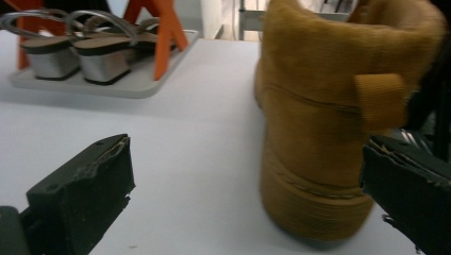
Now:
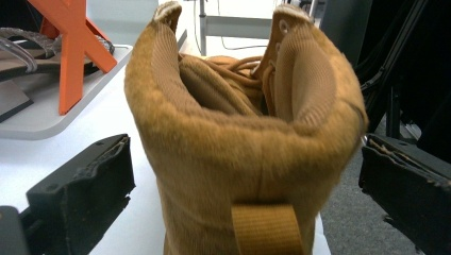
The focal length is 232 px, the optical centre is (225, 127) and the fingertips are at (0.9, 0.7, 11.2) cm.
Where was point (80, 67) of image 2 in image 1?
[167, 43]
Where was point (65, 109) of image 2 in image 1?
[158, 76]
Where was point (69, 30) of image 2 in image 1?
[165, 11]
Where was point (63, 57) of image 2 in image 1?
[159, 33]
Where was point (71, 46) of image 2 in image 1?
[165, 24]
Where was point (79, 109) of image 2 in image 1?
[166, 77]
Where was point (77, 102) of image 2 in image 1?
[164, 72]
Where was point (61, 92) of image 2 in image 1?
[156, 62]
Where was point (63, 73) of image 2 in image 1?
[158, 47]
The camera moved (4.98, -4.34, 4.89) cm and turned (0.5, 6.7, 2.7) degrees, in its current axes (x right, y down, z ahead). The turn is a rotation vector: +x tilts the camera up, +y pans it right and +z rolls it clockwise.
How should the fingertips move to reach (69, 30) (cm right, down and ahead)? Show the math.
Match in image 1: (165, 11)
Lens distortion: small
Without the rotation = (165, 11) rotated by (-0.5, -6.7, -2.7) degrees = (130, 13)
Disparity in x = 130 - 69 = 61 px
Pixels from centre = 130 - 225 = -95 px
Depth = (focal length * move right - pixels from centre * move ahead) / disparity = (232 * 4.98 - (-95) * 4.89) / 61 = (1155.36 - (-464.55)) / 61 = 1619.91 / 61 = 26.6 cm
Right of the camera: about -18.0 cm
Down from the camera: about -11.3 cm
Offset = (right, down, depth) - fingertips = (-18.0, -11.3, 26.6) - (0.9, 0.7, 11.2) = (-18.9, -12.0, 15.4) cm
If I closed now, would that point be between the fingertips? no
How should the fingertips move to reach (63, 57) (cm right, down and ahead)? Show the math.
Match in image 1: (159, 33)
Lens distortion: small
Without the rotation = (159, 33) rotated by (-0.5, -6.7, -2.7) degrees = (124, 35)
Disparity in x = 124 - 63 = 61 px
Pixels from centre = 124 - 225 = -101 px
Depth = (focal length * move right - pixels from centre * move ahead) / disparity = (232 * 4.98 - (-101) * 4.89) / 61 = (1155.36 - (-493.89)) / 61 = 1649.25 / 61 = 27.0 cm
Right of the camera: about -19.0 cm
Down from the camera: about -8.2 cm
Offset = (right, down, depth) - fingertips = (-19.0, -8.2, 27.0) - (0.9, 0.7, 11.2) = (-19.9, -8.9, 15.8) cm
If I closed now, would that point be between the fingertips? no
